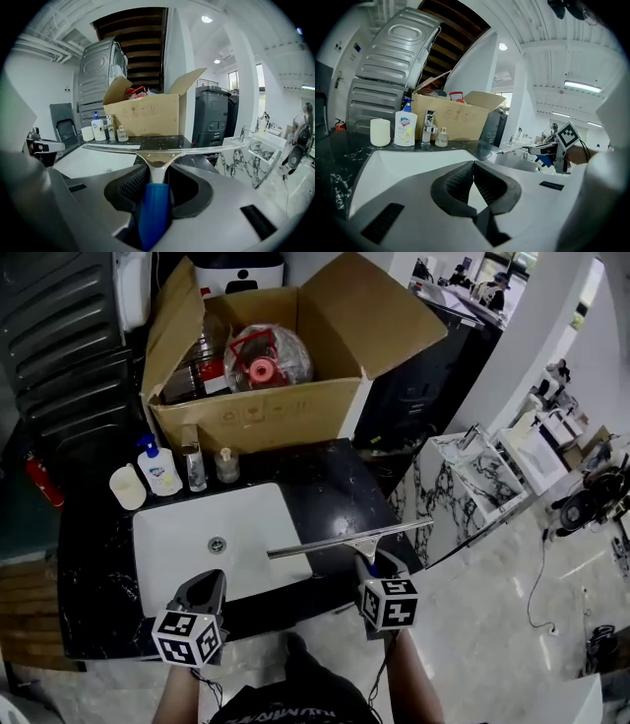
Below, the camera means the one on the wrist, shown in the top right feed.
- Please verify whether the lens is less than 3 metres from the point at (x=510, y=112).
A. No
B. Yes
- B
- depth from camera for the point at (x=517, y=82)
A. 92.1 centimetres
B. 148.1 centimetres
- B
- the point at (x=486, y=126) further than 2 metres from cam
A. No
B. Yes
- A
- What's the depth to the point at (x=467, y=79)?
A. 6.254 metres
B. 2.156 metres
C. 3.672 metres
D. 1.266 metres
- D
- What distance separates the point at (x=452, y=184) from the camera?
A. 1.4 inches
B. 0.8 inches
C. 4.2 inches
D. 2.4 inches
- D
